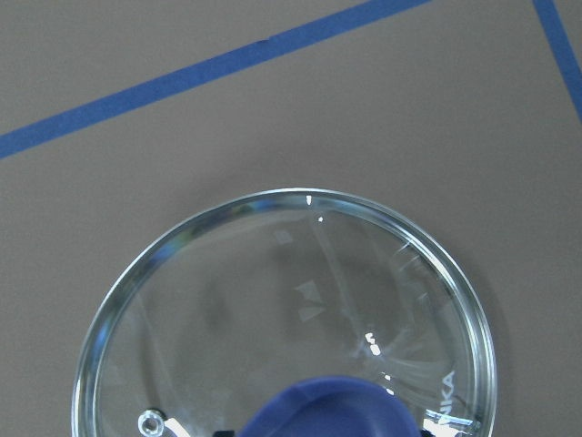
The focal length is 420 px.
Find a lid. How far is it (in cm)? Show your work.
Position in the image: (277, 289)
Edge pixels: (97, 312), (482, 312)
Size in the image = 482 − 97 = 385 px
True size ≈ 17.7 cm
Depth = focal length × true size ÷ size in the image = 420 × 17.7 ÷ 385 = 19.3 cm
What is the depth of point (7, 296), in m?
0.191
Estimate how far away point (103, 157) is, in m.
0.193
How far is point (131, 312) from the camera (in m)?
0.193
